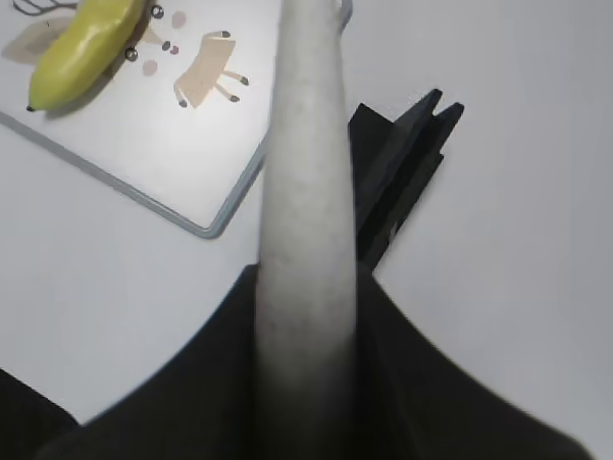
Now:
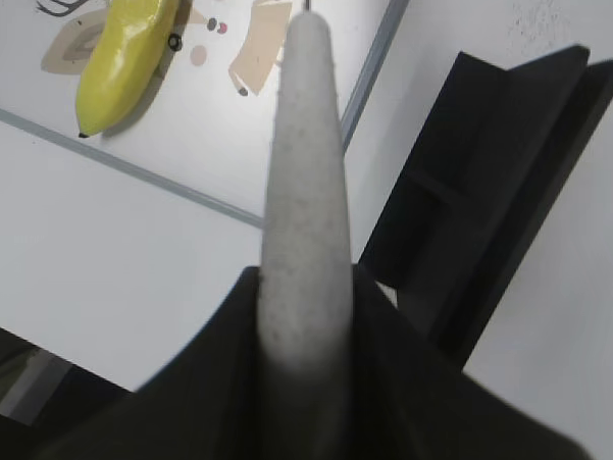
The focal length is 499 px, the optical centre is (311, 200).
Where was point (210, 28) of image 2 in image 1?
[164, 48]
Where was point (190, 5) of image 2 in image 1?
[149, 27]
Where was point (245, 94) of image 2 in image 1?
[184, 106]
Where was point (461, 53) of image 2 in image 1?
[361, 104]
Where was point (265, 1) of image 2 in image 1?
[214, 36]
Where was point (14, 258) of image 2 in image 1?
out of view
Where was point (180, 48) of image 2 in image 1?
[134, 59]
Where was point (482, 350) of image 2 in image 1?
hidden
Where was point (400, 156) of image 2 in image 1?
hidden
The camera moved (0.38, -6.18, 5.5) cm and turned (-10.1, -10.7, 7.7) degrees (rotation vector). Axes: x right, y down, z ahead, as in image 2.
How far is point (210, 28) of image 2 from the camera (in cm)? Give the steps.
In image 1: (164, 48)
Lens distortion: small
Without the rotation = (164, 48) rotated by (10.1, 10.7, -7.7) degrees = (229, -30)
Shift in y = -30 - 28 = -58 px
Pixels from centre = -30 - 200 = -230 px
Depth = (focal length * move down - pixels from centre * move ahead) / shift = (499 * (-6.18) - (-230) * 5.5) / (-58) = (-3083.82 - (-1265)) / (-58) = -1818.82 / (-58) = 31.4 cm
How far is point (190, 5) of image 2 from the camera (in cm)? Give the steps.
In image 1: (149, 27)
Lens distortion: small
Without the rotation = (149, 27) rotated by (10.1, 10.7, -7.7) degrees = (211, -49)
Shift in y = -49 - 5 = -54 px
Pixels from centre = -49 - 200 = -249 px
Depth = (focal length * move down - pixels from centre * move ahead) / shift = (499 * (-6.18) - (-249) * 5.5) / (-54) = (-3083.82 - (-1369.5)) / (-54) = -1714.32 / (-54) = 31.7 cm
